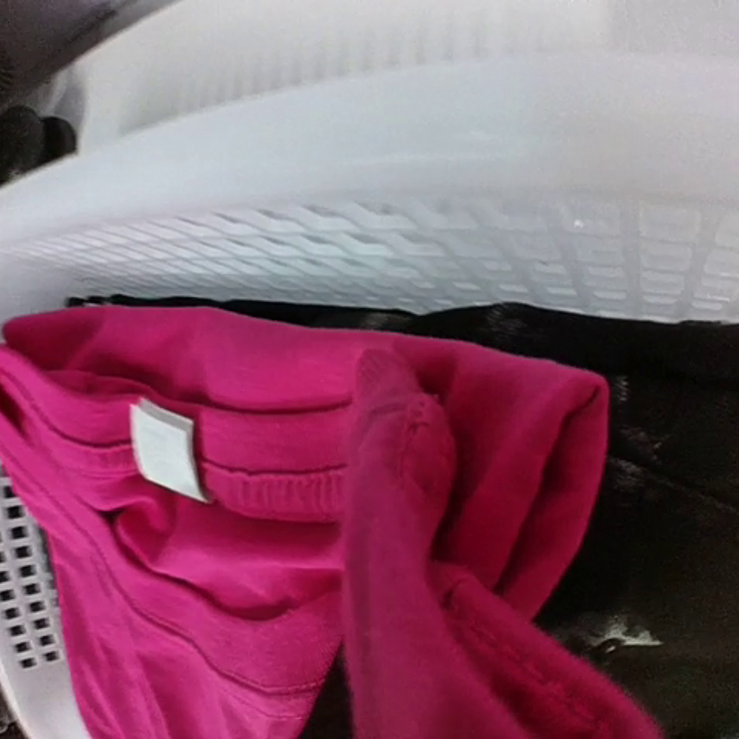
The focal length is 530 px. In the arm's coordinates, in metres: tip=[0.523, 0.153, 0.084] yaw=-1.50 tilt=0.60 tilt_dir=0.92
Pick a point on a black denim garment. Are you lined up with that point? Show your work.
Black denim garment: pixel (690, 593)
Where the gripper would land if it went straight down: (425, 609)
Gap right in the image ~ 0.055 m
Gap up in the image ~ -0.002 m
Image right, in the arm's axes = (cos(yaw), sin(yaw)) = (cos(-1.50), sin(-1.50)) = (0.071, -0.997)
Image up, in the arm's axes = (-sin(yaw), cos(yaw)) = (0.997, 0.071)
Move = gap right * image right + gap up * image up = 0.055 * (0.071, -0.997) + (-0.002) * (0.997, 0.071) = (0.002, -0.055) m
Target = tip + move = (0.523, 0.153) + (0.002, -0.055) = (0.525, 0.098) m
Length of the move = sqrt(0.002**2 + (-0.055)**2) = 0.055 m
Lined up (within 0.02 m)? 0.055 >= 0.02, so no
